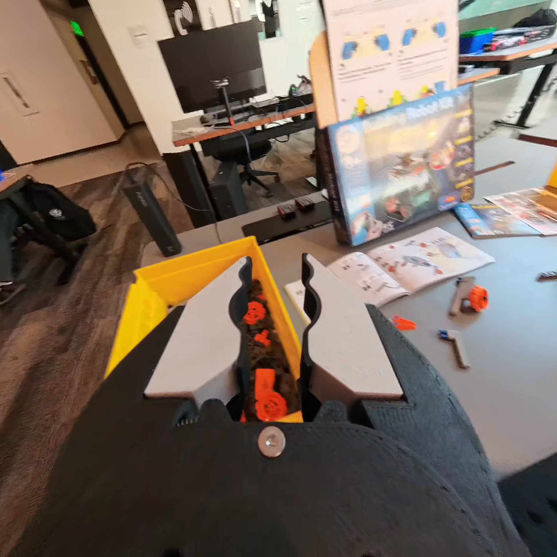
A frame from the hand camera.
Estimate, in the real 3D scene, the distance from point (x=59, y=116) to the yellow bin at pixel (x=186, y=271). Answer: 7.3m
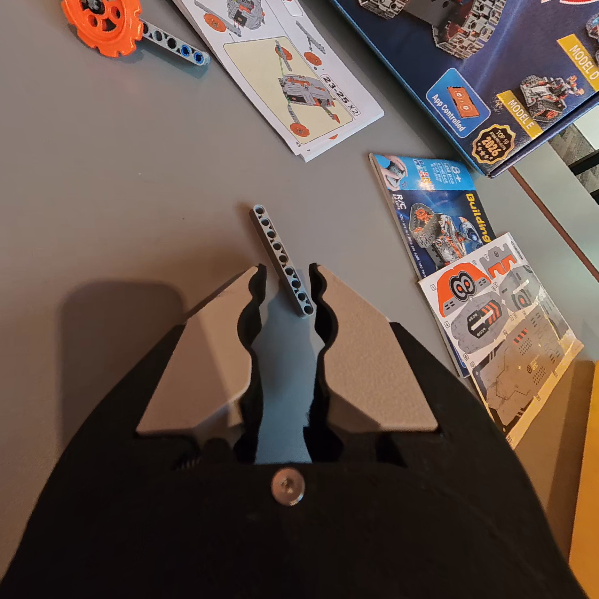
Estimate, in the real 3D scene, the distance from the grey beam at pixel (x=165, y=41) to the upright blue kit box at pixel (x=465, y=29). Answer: 0.2m
